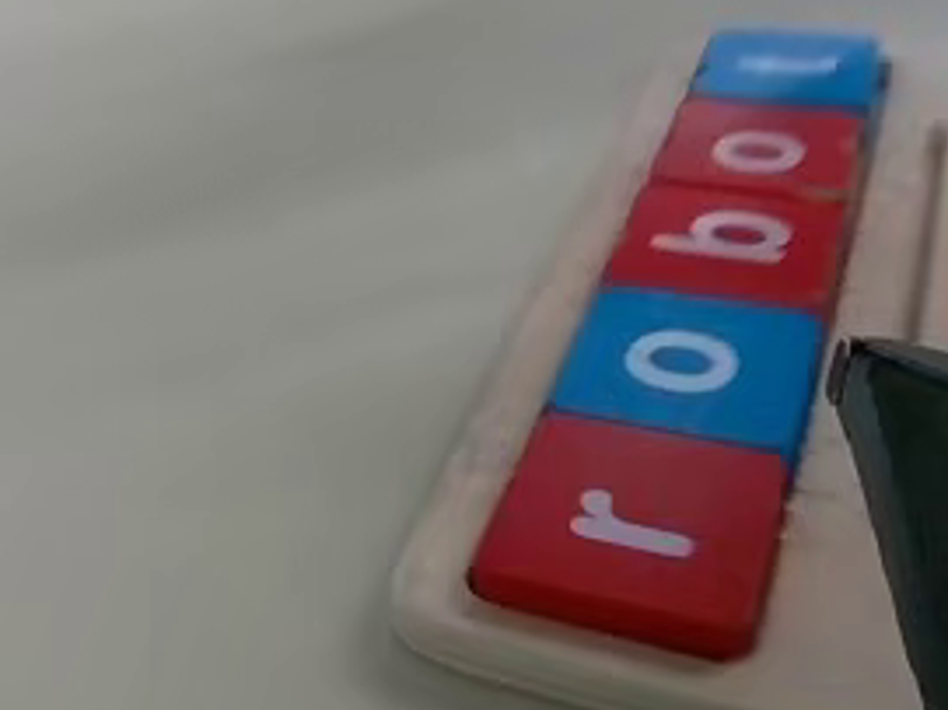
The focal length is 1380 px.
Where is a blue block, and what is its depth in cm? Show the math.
Position in the image: (785, 68)
Opposite edges: (703, 60), (881, 75)
Size in the image = sqrt((881 - 703)^2 + (75 - 60)^2) = 179 px
True size: about 3.2 cm
Depth = focal length * true size / size in the image = 1380 * 3.2 / 179 = 24.7 cm
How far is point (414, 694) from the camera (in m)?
0.160
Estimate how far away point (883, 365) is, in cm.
9.6
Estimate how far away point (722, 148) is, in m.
0.235
